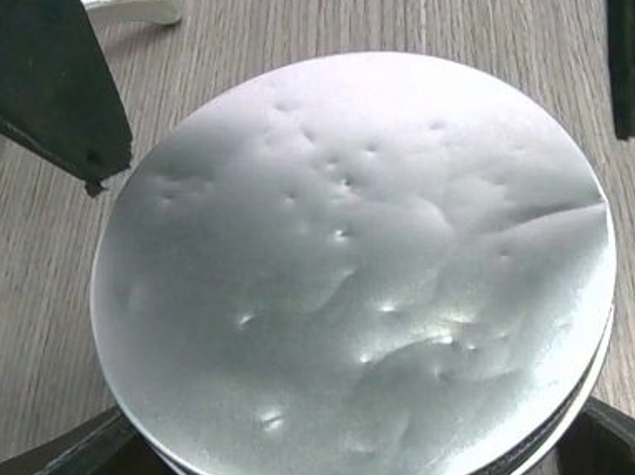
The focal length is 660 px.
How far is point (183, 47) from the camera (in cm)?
22.9
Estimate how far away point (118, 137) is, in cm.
12.0
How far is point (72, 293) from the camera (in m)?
0.19
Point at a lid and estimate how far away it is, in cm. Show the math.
Position in the image: (356, 271)
Endpoints: (111, 390), (595, 178)
Span in pixels = sqrt((595 - 111)^2 + (390 - 178)^2) = 528 px
True span ≈ 7.8 cm
Depth = focal length * true span / span in pixels = 660 * 7.8 / 528 = 9.8 cm
